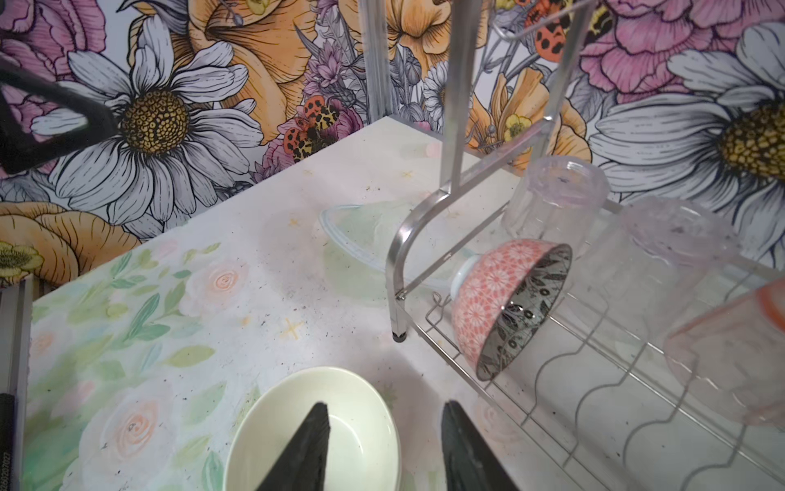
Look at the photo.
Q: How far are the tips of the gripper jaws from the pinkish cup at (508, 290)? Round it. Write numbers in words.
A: Twelve centimetres.
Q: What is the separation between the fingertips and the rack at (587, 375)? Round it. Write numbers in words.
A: Twenty-eight centimetres.
